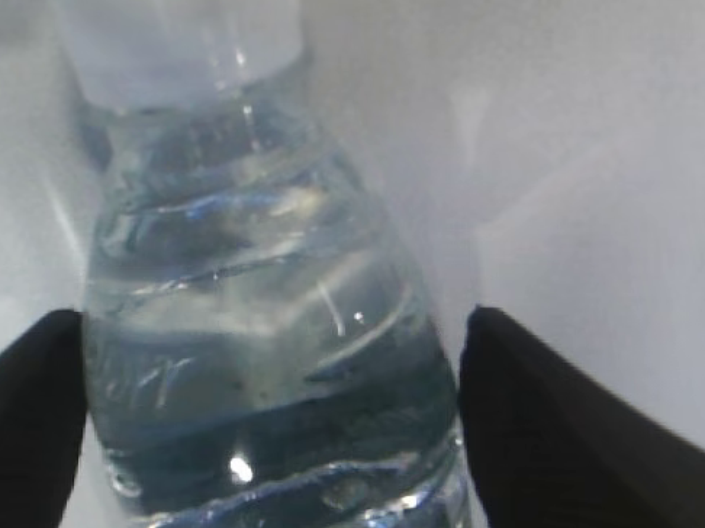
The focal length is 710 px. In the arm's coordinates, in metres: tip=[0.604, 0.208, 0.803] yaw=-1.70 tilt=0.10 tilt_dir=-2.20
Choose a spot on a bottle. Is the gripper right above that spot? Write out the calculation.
Bottle: at (241, 261)
Where the gripper would land: (261, 271)
Offset right in the picture: about -0.004 m
Offset up in the picture: about 0.011 m
Picture right, in the arm's axes = (cos(yaw), sin(yaw)) = (cos(-1.70), sin(-1.70)) = (-0.129, -0.992)
Picture up, in the arm's axes = (-sin(yaw), cos(yaw)) = (0.992, -0.129)
Move = offset right * picture right + offset up * picture up = -0.004 * (-0.129, -0.992) + 0.011 * (0.992, -0.129) = (0.011, 0.003) m
Goal = tip + move = (0.604, 0.208) + (0.011, 0.003) = (0.615, 0.211) m
Distance to move = sqrt(0.011^2 + 0.003^2) = 0.011 m
Lined up (within 0.02 m)? 0.011 < 0.02, so yes
